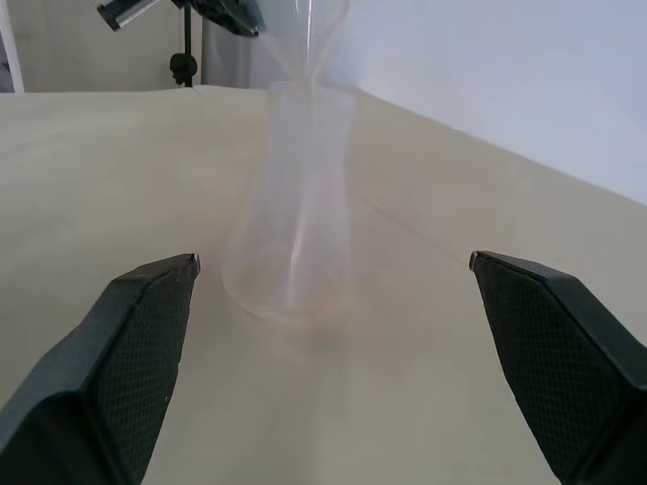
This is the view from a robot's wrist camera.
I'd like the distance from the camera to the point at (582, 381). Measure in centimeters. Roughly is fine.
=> 6 cm
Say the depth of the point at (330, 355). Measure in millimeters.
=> 230 mm
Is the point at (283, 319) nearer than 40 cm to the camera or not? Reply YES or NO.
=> YES
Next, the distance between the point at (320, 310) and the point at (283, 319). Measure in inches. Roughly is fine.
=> 1 in
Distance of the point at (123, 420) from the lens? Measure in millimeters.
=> 63 mm
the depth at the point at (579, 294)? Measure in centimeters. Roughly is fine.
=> 7 cm
